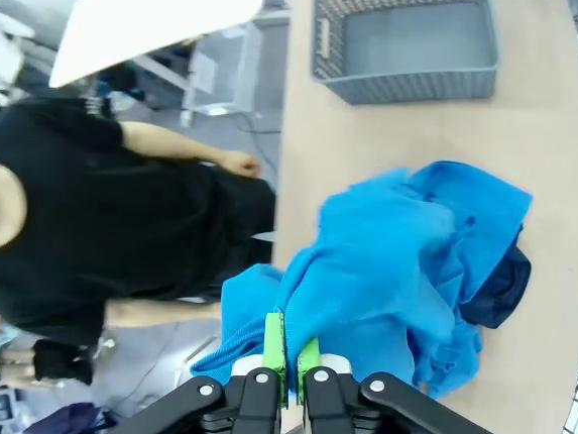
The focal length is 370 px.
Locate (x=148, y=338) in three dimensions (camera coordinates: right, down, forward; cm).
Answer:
(-88.1, 77.0, 211.5)

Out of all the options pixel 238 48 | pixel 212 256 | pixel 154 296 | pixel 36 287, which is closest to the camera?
pixel 36 287

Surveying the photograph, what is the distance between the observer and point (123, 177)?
603 mm

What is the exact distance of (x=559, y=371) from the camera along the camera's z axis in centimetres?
43.8

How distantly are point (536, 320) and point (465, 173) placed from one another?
0.265 m

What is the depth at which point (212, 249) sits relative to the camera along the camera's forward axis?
79.8cm

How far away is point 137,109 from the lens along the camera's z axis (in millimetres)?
2350

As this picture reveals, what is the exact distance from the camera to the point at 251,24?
1.832 meters

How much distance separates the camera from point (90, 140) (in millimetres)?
571

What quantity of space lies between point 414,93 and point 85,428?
2802 millimetres

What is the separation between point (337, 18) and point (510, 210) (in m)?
0.472

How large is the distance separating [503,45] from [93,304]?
880mm

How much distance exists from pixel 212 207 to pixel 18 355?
8.082ft

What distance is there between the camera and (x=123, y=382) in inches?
88.11

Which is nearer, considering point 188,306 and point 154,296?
point 154,296

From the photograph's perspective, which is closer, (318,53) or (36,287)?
(36,287)

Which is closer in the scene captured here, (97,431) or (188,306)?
(188,306)

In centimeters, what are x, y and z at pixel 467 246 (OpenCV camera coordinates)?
(25.8, 4.3, 48.6)

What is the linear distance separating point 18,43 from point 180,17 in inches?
89.07

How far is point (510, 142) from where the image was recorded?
20.24 inches

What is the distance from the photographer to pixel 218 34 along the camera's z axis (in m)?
1.988

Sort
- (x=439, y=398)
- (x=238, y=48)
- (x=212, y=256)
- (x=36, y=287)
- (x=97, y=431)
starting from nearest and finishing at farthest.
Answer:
(x=36, y=287)
(x=439, y=398)
(x=212, y=256)
(x=238, y=48)
(x=97, y=431)

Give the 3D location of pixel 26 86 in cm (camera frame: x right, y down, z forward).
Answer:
(-207.6, -104.1, 224.7)
